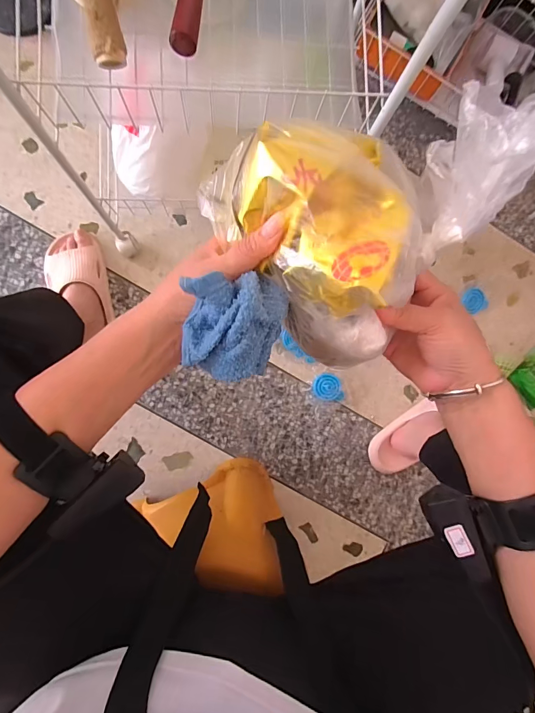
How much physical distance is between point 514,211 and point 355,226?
0.770 metres

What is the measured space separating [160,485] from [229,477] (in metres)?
0.134

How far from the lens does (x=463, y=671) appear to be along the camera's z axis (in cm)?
35.8

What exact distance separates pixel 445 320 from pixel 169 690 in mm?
329

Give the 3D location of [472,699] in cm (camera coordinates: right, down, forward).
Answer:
(19.3, 32.3, 34.9)

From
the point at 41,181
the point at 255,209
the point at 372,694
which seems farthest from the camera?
the point at 41,181

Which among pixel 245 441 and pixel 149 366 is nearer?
pixel 149 366

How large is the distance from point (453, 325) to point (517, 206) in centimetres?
73.0

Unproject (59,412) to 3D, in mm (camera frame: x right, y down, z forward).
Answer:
(-139, 37, 246)

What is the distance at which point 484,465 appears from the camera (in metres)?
0.294

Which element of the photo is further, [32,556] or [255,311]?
[32,556]

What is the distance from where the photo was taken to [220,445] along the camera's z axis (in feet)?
2.364

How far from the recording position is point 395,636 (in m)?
0.371

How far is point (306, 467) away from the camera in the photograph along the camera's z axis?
2.429ft

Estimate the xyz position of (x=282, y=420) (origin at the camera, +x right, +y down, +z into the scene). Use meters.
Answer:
(0.030, 0.127, 0.736)

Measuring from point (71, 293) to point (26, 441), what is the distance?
0.438m

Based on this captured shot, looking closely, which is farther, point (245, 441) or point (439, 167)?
point (245, 441)

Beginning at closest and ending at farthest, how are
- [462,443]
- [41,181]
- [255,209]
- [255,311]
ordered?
[255,311] → [255,209] → [462,443] → [41,181]

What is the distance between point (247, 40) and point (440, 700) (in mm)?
727

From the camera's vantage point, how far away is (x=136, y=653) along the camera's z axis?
286mm

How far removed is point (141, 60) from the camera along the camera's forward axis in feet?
1.377

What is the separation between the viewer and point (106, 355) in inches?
10.30

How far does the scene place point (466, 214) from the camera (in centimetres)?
25.1
